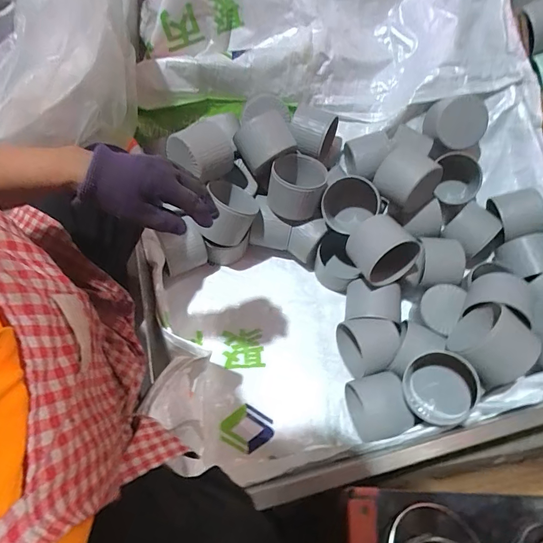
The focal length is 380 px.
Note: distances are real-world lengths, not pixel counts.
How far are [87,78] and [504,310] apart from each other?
0.714 metres

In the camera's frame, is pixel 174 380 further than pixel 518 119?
No

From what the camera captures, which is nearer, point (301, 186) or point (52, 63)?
point (52, 63)

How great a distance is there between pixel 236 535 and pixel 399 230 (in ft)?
1.688

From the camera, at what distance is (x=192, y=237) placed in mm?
709

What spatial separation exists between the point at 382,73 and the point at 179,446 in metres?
0.879

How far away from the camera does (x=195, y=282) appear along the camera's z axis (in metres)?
0.798

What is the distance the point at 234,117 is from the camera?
801mm

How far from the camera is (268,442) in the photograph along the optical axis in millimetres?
671

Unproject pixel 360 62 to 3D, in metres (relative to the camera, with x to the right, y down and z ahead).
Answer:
(0.206, -0.482, 0.886)

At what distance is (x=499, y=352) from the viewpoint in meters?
0.577

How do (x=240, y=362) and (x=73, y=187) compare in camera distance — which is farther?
(x=240, y=362)

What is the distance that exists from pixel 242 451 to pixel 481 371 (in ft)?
1.365

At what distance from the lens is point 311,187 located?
689mm

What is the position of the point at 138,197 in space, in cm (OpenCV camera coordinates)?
(-13.5, -7.4, 38.8)

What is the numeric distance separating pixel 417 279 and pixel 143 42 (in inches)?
32.46

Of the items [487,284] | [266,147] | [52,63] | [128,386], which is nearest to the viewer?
[128,386]

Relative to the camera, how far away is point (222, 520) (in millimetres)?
339

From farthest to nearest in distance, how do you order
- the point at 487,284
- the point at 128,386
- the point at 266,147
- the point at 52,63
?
the point at 266,147 > the point at 487,284 > the point at 52,63 > the point at 128,386

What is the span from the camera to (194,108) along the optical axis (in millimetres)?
845

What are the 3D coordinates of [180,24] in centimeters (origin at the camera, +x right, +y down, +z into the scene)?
(-18.3, -49.4, 77.1)

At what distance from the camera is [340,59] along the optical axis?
33.53 inches

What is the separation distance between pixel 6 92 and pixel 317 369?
0.649m
